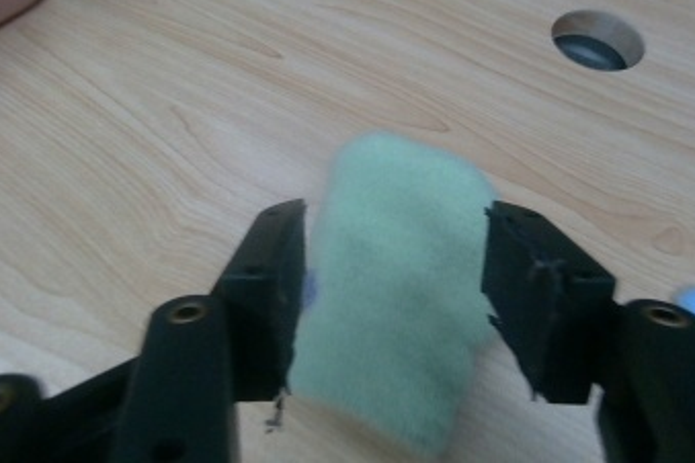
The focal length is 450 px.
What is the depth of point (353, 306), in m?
0.156
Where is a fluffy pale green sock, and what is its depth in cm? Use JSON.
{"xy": [392, 326], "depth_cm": 15.3}
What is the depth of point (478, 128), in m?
0.215
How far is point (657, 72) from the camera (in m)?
0.233
